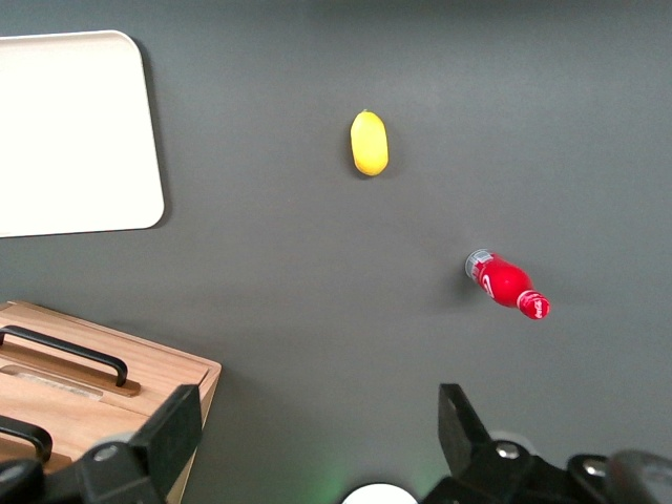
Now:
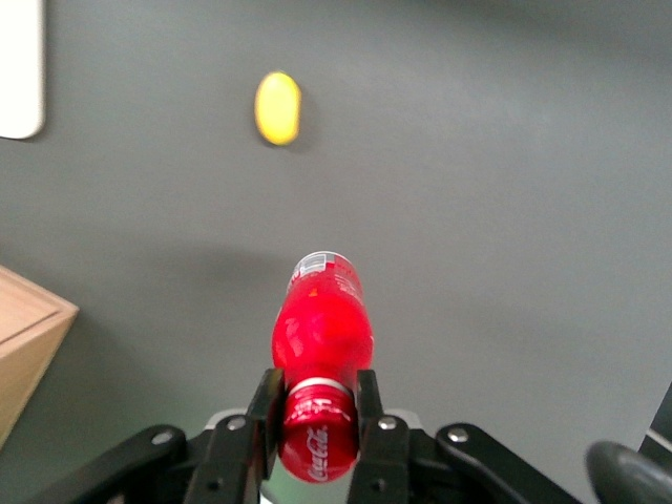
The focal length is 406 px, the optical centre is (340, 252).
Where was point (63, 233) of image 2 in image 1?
[197, 300]
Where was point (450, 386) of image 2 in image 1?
[581, 364]
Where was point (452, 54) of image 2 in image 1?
[513, 52]
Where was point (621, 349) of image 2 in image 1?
out of view
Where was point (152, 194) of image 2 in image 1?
[268, 247]
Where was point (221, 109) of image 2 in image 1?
[314, 157]
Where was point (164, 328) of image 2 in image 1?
[300, 366]
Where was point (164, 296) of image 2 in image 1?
[295, 337]
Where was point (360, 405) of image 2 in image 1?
on the gripper
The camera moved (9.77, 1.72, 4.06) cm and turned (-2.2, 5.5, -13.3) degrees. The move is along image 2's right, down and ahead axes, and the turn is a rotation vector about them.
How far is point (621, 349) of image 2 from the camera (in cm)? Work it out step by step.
Match in image 1: out of view, so can't triangulate
Depth by eye ≈ 63.5 cm
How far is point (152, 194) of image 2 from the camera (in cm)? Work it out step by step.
Match in image 1: (268, 247)
Lens distortion: small
Without the rotation = (268, 247) rotated by (2.2, -5.5, 13.3) degrees = (232, 210)
Shift in x = 232 - 152 = 80 px
Pixels from centre = 232 - 340 = -108 px
Depth = (focal length × move right - pixels from centre × move ahead) / shift = (406 × 9.77 - (-108) × 4.06) / 80 = (3966.62 - (-438.48)) / 80 = 4405.1 / 80 = 55.1 cm
